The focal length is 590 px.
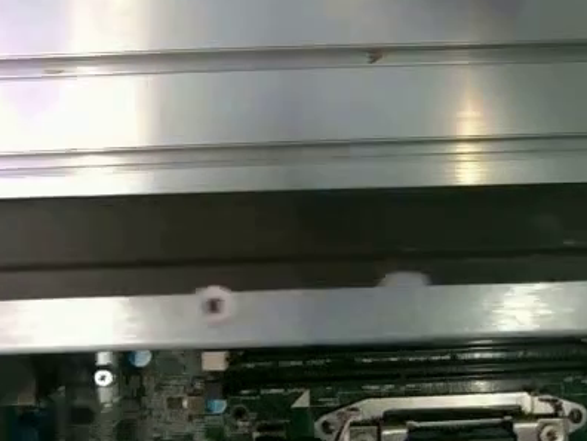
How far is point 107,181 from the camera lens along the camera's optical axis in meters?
0.24

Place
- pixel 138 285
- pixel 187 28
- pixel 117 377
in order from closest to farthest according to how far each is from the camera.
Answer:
1. pixel 138 285
2. pixel 117 377
3. pixel 187 28

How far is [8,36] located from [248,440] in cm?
19.0

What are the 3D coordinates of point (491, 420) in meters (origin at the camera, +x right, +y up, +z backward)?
(0.073, -0.074, -0.220)

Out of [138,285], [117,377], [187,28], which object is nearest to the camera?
[138,285]

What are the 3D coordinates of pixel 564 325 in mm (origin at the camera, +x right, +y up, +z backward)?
(33, -13, -74)

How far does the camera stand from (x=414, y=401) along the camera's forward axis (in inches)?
8.67

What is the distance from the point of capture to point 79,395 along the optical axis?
0.21 meters

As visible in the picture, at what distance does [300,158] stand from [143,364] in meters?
0.11

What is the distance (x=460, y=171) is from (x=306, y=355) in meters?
0.10

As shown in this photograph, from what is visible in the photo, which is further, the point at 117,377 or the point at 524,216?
the point at 117,377

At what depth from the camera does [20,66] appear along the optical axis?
0.24 meters

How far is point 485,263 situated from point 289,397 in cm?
15.8

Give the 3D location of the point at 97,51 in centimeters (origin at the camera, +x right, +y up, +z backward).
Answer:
(-8.2, 7.1, -24.2)

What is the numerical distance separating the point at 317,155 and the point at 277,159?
0.057 ft

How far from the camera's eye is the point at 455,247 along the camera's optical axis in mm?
73

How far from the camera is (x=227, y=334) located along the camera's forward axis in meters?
0.07

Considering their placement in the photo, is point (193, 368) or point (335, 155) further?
point (335, 155)

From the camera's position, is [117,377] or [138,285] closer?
[138,285]

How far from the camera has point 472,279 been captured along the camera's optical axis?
73 mm

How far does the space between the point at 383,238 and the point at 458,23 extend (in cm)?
21.1

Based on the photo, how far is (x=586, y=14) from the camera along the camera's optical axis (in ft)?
0.86

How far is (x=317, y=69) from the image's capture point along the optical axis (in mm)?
254
